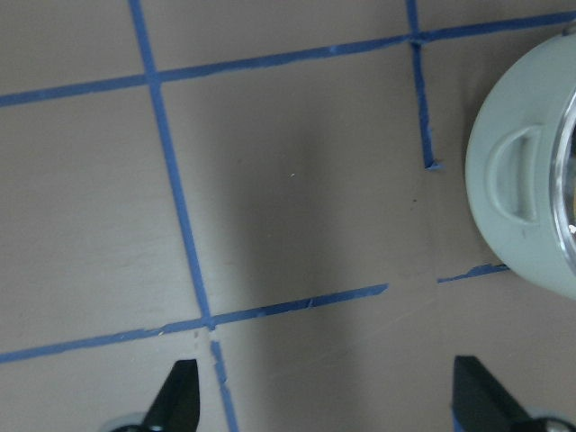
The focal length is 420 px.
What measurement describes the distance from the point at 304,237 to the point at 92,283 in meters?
0.215

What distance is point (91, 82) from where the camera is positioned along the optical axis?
0.375 meters

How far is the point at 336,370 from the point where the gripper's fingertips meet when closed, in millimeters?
305

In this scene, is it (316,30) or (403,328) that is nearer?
(316,30)

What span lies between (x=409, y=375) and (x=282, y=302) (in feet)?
0.536

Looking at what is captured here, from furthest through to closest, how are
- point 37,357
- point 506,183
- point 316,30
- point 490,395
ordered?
point 37,357 → point 316,30 → point 506,183 → point 490,395

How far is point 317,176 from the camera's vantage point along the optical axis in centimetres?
41.0

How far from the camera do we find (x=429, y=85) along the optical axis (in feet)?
1.315

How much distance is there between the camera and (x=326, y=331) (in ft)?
1.432

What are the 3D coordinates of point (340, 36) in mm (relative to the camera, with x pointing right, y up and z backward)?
(45, 166, -386)

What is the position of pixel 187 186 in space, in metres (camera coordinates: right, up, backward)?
(-0.100, 0.027, -0.401)

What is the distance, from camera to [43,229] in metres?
0.400

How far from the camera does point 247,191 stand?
0.408 metres

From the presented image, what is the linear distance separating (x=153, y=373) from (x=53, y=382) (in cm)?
10.2

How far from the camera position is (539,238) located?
0.312 meters

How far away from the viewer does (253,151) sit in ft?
1.318

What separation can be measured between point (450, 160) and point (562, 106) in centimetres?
13.3

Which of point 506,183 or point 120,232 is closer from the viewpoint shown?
point 506,183

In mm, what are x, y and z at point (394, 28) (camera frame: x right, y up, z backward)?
(96, 175, -389)

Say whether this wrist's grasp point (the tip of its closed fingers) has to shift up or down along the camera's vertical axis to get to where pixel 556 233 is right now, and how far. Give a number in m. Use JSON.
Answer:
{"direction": "up", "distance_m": 0.045}

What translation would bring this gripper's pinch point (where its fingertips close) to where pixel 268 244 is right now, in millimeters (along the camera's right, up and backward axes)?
(-35, 29, -257)

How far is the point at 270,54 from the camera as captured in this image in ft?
1.251

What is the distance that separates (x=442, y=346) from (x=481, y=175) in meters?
0.198

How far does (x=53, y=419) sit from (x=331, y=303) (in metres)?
0.314

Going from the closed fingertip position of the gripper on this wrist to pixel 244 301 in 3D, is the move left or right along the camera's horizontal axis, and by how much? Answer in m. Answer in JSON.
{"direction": "left", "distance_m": 0.060}

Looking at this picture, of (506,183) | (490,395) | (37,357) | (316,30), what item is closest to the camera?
(490,395)
